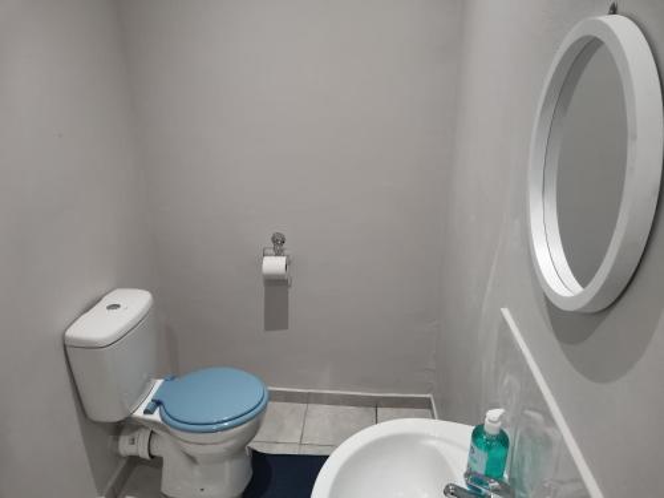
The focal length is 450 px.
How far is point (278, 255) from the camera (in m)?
2.043
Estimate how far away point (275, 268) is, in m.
1.969
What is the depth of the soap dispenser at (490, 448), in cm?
93.2
